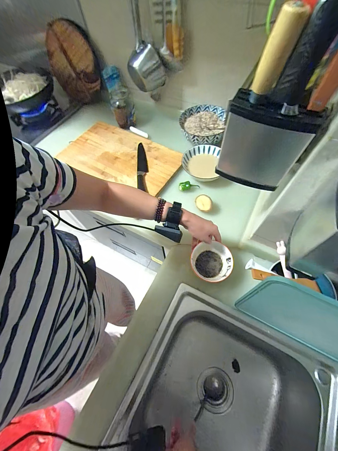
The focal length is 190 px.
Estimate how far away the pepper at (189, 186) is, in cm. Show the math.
Edges: (178, 189), (198, 185)
True size ≈ 7.5 cm
Apparent size = √((198 - 178)² + (189 - 185)²) = 20 px
Depth = focal length · true size / apparent size = 190 · 7.5 / 20 = 71.2 cm
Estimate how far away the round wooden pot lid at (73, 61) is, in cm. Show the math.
Edges: (61, 17), (85, 104)
True size ≈ 42.3 cm
Apparent size = √((85 - 61)² + (104 - 17)²) = 90 px
Depth = focal length · true size / apparent size = 190 · 42.3 / 90 = 89.3 cm
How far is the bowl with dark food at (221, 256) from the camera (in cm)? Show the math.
Edges: (190, 261), (233, 261)
True size ≈ 12.2 cm
Apparent size = 233 - 190 = 43 px
Depth = focal length · true size / apparent size = 190 · 12.2 / 43 = 53.9 cm
